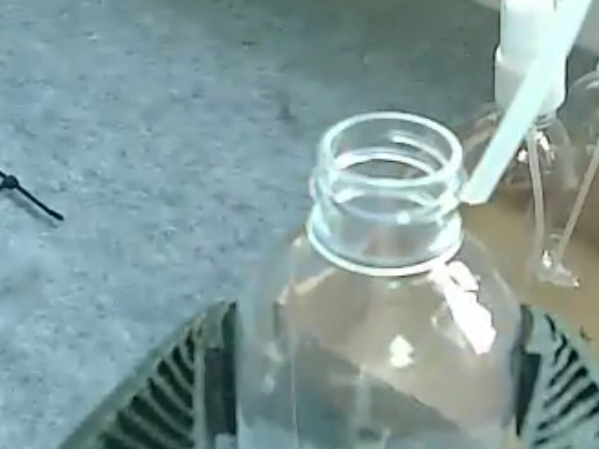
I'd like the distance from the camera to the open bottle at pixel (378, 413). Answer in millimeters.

113mm

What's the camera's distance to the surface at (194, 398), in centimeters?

10.9cm

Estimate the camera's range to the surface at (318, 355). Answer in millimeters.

113mm

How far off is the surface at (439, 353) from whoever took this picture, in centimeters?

11.1cm

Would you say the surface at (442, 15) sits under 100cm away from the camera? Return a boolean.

true

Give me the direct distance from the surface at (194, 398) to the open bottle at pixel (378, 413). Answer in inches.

1.0in

